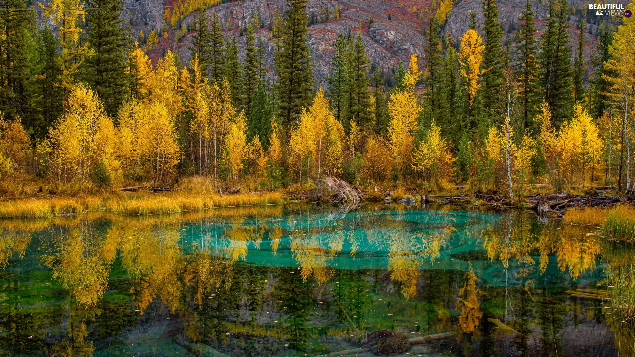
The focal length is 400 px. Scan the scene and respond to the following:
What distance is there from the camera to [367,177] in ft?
106

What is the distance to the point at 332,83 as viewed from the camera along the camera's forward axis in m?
52.3

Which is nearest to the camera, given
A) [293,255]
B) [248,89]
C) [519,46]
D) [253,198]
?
[293,255]

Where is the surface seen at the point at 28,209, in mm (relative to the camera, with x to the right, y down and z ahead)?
(-12926, 1369, 18000)

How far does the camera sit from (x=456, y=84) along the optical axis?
153ft

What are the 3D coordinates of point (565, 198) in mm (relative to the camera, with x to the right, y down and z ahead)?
(12343, 980, 20031)

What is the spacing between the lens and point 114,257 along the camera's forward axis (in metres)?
10.5

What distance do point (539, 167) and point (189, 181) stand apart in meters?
25.0

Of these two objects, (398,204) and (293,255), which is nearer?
(293,255)

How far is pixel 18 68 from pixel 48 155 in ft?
52.5

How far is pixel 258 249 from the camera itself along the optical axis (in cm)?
1166

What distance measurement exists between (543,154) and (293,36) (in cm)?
2855

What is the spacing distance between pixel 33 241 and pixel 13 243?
52 cm

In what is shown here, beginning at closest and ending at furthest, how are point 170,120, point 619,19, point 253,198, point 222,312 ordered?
point 222,312
point 253,198
point 170,120
point 619,19

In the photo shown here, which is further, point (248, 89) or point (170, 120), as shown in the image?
point (248, 89)

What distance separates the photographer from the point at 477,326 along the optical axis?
232 inches

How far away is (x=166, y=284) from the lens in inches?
317

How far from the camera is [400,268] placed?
932 cm

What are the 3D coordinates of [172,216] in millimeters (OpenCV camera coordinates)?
(-6950, 1826, 19234)

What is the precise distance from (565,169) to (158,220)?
25541 millimetres

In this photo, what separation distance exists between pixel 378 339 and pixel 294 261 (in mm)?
4925

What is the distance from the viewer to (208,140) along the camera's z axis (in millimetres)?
35031

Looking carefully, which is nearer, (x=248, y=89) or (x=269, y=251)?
(x=269, y=251)
